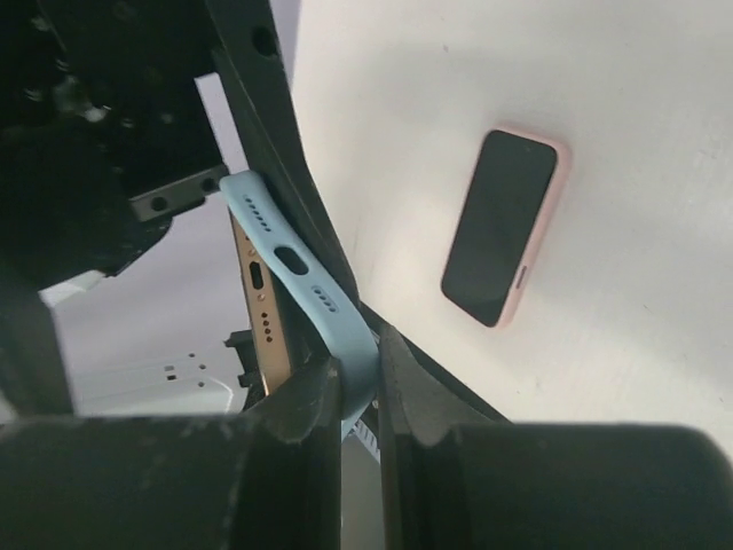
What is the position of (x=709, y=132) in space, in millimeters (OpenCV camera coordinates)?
(183, -80, 237)

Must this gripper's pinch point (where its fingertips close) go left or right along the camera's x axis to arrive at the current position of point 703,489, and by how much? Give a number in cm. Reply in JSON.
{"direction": "right", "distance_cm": 2.4}

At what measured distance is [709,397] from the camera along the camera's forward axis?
249 millimetres

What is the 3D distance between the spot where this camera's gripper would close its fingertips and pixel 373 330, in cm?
36.1

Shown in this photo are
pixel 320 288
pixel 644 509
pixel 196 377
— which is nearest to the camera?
pixel 644 509

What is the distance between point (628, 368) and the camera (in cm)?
28.3

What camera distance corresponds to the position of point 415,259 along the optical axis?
1.439 ft

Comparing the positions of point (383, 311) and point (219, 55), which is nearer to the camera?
point (219, 55)

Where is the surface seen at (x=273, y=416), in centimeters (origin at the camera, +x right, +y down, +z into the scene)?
(-1.6, 2.3, 7.6)

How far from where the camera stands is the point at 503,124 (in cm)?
34.1

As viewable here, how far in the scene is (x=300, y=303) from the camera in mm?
122

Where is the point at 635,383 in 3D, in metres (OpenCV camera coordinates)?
(0.169, 0.065, 0.280)

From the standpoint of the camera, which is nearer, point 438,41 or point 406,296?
point 438,41

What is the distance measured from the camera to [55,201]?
0.477 ft

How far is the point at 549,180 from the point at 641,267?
0.08 metres

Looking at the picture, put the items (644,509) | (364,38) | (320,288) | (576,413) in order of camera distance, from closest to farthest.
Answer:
(644,509) → (320,288) → (576,413) → (364,38)

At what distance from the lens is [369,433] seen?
527 millimetres

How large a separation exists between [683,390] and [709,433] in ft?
0.08

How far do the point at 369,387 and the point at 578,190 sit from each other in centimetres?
24.5

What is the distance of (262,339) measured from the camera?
14.0cm

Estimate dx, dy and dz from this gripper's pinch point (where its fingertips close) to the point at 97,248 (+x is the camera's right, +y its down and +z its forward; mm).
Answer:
(-96, -30, 11)

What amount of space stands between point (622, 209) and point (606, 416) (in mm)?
137

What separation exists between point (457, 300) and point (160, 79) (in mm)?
289

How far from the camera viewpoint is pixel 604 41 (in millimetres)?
275

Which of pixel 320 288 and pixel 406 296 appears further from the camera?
pixel 406 296

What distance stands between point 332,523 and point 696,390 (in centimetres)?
25.6

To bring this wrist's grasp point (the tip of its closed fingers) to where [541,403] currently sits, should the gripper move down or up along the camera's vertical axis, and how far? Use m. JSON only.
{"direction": "down", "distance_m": 0.076}
